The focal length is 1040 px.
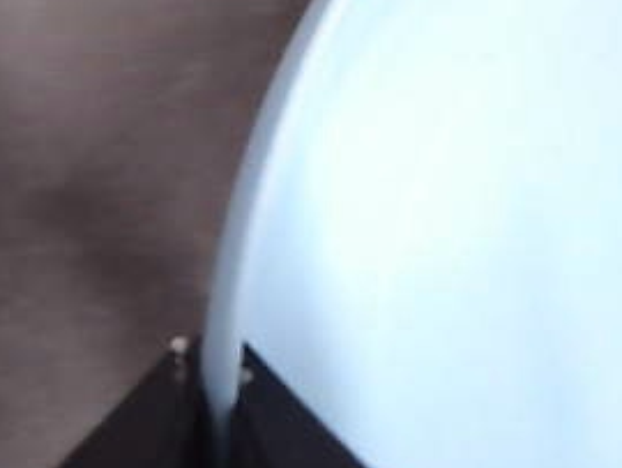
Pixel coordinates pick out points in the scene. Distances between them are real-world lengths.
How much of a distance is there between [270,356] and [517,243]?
0.166ft

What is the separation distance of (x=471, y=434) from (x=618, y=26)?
7.2cm

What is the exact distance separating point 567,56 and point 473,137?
0.02 m

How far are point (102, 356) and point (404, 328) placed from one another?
17.6 centimetres

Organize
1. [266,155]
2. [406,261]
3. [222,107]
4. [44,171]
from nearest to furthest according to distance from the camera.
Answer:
[266,155] → [406,261] → [44,171] → [222,107]

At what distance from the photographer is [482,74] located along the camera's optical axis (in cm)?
16.5

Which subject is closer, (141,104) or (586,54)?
(586,54)

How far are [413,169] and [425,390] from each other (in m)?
0.03

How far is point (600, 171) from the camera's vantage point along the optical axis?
18.0 centimetres

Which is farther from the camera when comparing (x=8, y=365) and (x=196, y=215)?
(x=196, y=215)

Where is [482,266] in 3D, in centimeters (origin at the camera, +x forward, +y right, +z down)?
(16.9, 2.7, 0.5)

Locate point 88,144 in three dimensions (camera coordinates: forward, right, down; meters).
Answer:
(0.338, -0.073, -0.029)

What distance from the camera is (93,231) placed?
0.33m

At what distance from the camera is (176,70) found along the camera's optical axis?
1.167 feet

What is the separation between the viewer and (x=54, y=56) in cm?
34.6

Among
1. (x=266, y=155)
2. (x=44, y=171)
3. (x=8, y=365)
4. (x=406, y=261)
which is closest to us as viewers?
(x=266, y=155)

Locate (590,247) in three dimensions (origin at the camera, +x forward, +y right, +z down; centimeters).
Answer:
(18.1, 4.6, 0.2)

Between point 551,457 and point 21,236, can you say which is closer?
point 551,457

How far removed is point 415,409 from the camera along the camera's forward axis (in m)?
0.16

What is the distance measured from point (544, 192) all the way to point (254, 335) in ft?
0.20

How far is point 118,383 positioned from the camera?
31.5cm

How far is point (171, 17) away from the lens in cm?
36.3

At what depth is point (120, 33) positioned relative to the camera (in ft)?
1.17
